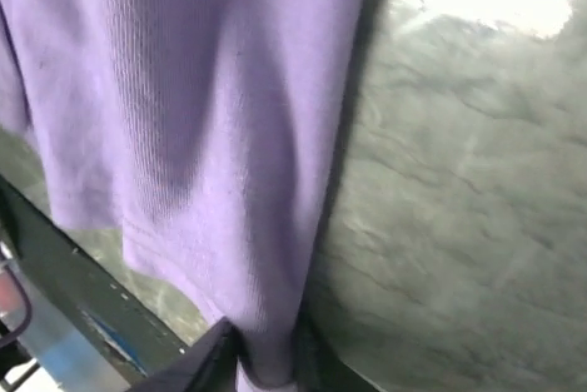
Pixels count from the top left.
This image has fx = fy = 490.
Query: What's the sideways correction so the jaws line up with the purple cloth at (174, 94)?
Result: Left by 19 millimetres
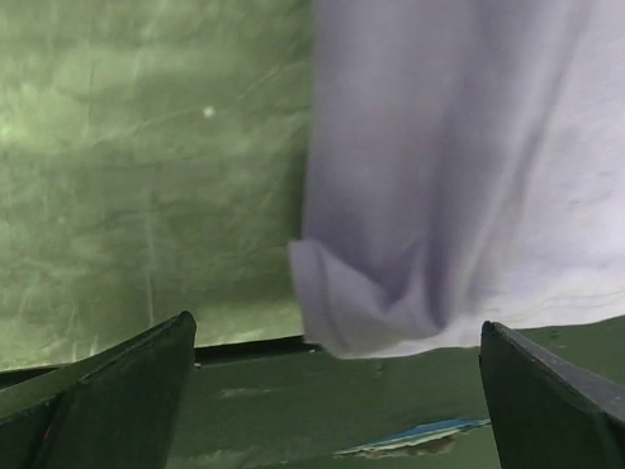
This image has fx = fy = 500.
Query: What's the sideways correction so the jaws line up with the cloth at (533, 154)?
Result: Right by 61 millimetres
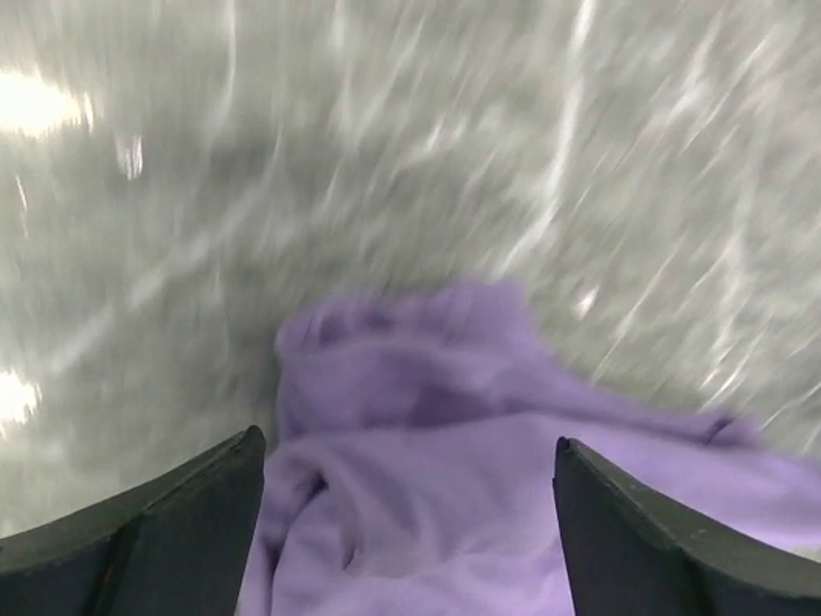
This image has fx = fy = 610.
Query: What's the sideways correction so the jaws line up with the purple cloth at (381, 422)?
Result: Left by 12 millimetres
